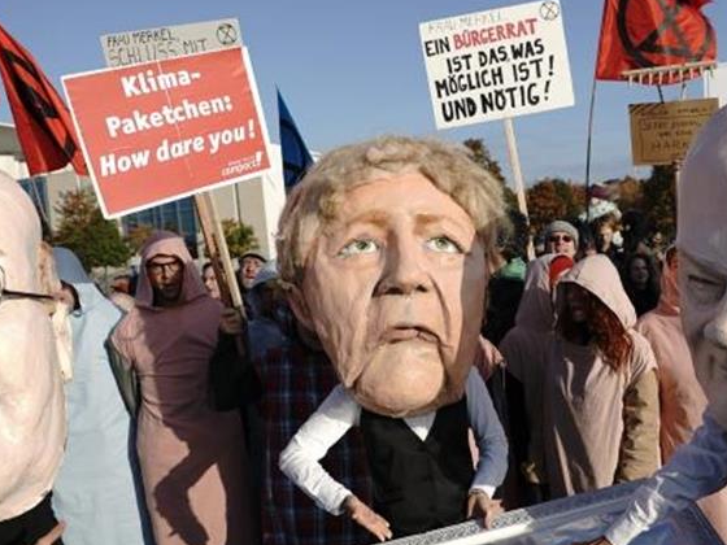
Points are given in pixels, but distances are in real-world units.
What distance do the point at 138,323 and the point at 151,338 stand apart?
11cm

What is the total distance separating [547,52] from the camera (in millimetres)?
5345

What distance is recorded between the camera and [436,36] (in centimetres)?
548

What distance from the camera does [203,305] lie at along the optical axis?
387 centimetres

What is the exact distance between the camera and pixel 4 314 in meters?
1.96

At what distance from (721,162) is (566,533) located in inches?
42.6

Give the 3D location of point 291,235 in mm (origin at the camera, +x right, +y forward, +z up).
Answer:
(-228, 2688, 115)

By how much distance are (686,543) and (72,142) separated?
406 cm

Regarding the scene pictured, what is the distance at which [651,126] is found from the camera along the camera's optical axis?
5.34 meters

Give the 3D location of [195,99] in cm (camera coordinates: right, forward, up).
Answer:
(-67, 344, 69)

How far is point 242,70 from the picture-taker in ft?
11.5

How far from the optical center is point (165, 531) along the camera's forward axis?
379 centimetres

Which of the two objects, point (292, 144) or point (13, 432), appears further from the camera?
point (292, 144)

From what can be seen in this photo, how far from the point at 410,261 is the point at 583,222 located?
629 cm

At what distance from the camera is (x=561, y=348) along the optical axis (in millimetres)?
3418

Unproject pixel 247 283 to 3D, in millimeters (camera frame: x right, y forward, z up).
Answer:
(-1303, 9503, -128)

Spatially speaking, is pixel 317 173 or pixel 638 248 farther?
pixel 638 248

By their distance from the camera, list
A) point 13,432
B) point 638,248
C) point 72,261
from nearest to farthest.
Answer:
point 13,432
point 72,261
point 638,248

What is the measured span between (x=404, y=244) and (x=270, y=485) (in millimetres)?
1163

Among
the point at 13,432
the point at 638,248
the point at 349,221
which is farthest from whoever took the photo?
the point at 638,248

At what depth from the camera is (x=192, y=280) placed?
3.96 m

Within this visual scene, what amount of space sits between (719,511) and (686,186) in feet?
5.20

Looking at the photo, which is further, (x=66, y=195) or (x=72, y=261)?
(x=66, y=195)
